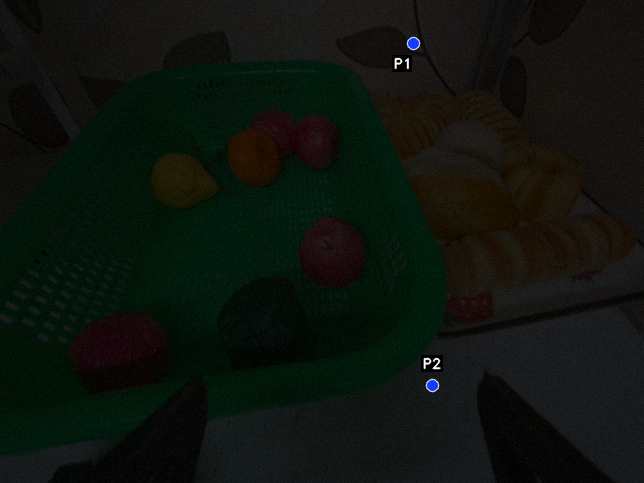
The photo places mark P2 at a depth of 9 inches.
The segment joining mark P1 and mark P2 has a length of 17 inches.
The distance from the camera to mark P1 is 17 inches.
